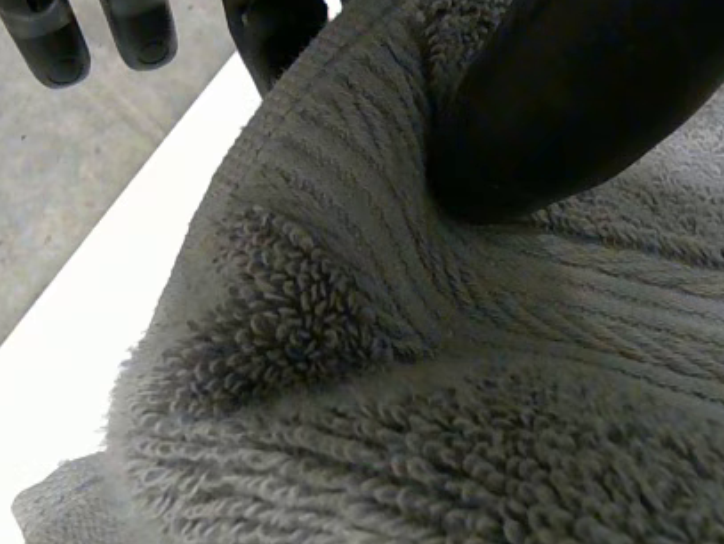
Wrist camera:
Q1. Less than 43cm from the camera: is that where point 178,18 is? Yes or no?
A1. No

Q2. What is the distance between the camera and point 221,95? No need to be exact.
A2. 59cm

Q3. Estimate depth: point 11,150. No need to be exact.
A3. 55cm

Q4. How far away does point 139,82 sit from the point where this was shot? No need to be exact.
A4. 60cm

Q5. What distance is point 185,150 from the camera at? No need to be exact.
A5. 55cm

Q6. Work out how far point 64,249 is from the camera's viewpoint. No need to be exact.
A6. 58cm

